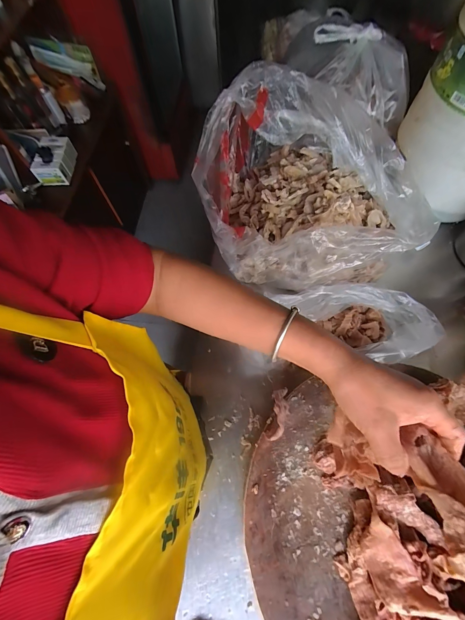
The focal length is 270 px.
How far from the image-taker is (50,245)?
0.632 ft

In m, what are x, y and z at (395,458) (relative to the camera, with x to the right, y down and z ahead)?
(0.129, 0.118, 0.217)

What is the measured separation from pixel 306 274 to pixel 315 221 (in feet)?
0.36

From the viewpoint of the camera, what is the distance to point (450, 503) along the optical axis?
20.3 centimetres

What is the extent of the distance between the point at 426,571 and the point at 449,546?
4.1 centimetres

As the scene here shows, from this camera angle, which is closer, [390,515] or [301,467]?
[390,515]

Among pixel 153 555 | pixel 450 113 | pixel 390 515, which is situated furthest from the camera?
pixel 450 113

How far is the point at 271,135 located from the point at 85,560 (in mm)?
672

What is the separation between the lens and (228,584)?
0.43 metres

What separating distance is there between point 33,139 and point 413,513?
1407mm

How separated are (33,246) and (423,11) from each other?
3.791ft

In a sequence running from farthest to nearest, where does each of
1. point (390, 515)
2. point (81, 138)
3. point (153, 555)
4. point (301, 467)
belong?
point (81, 138)
point (301, 467)
point (390, 515)
point (153, 555)

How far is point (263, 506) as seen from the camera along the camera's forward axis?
0.41m

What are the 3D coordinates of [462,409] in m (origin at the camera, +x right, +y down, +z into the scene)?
(0.361, 0.156, 0.429)

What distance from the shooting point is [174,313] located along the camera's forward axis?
306 millimetres

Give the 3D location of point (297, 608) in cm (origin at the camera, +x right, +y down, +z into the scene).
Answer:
(8.6, 39.9, 36.4)

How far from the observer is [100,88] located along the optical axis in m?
1.11

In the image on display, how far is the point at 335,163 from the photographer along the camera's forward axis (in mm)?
627

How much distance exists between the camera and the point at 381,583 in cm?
33.6

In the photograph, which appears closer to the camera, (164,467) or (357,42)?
(164,467)

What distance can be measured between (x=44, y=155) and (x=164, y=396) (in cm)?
105.6

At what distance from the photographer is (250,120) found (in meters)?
0.55

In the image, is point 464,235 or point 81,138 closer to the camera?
point 464,235
